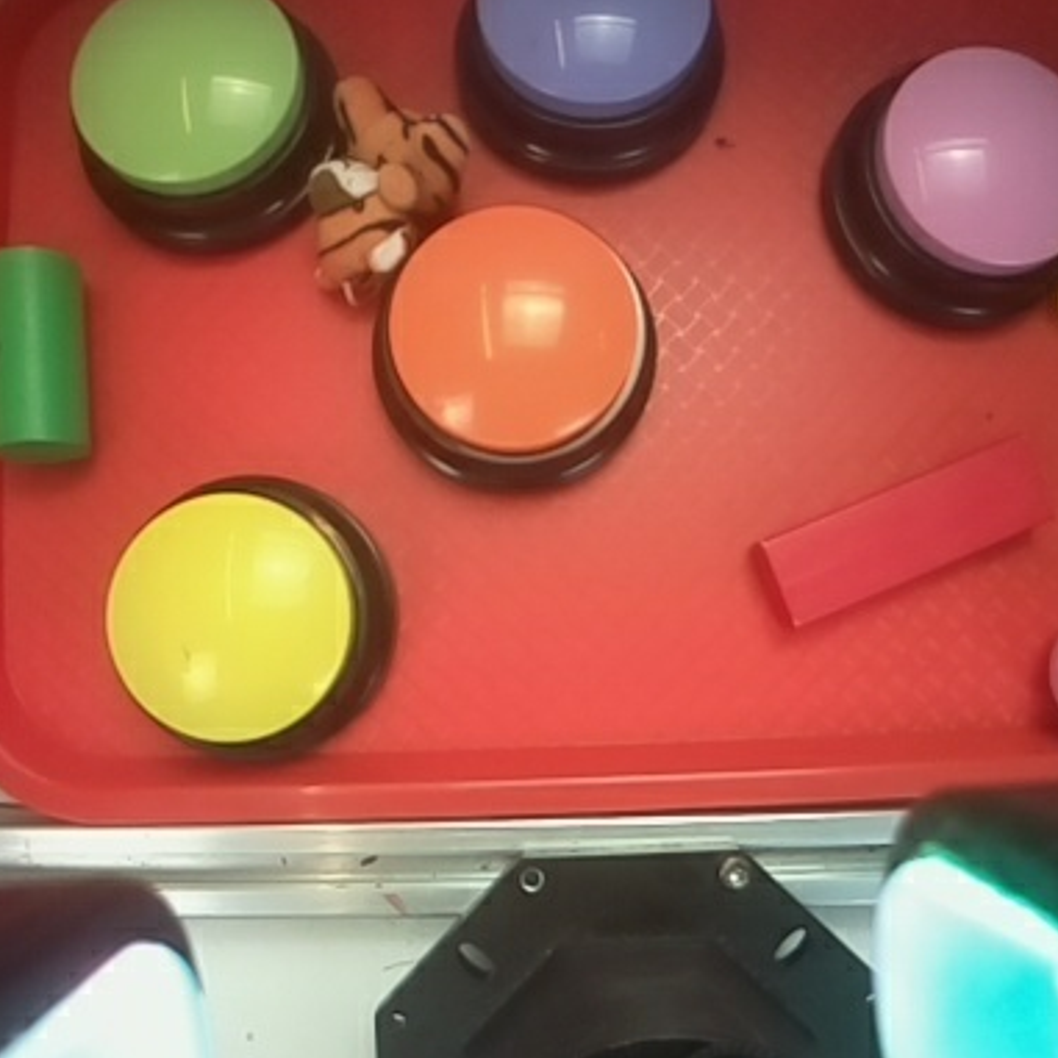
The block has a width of 3 centimetres.
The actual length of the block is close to 10 centimetres.
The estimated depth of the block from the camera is 28 centimetres.
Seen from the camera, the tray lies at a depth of 29 centimetres.
